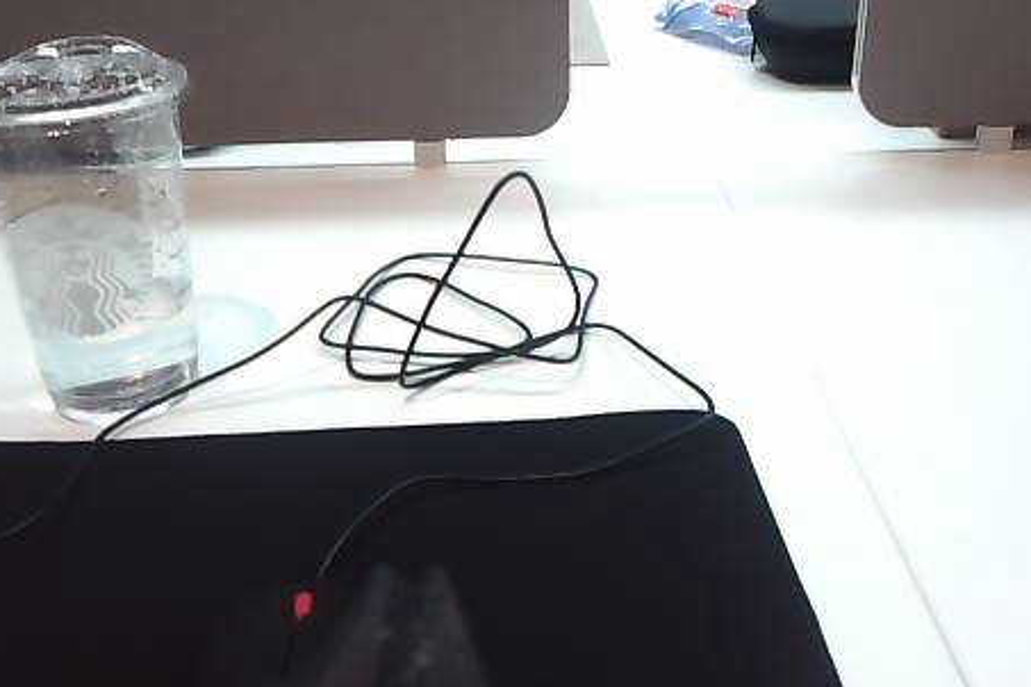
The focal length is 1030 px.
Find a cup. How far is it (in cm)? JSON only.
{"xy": [67, 126], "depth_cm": 39.6}
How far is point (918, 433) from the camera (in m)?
0.427
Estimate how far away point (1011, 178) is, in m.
0.687
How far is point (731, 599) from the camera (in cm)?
33.7
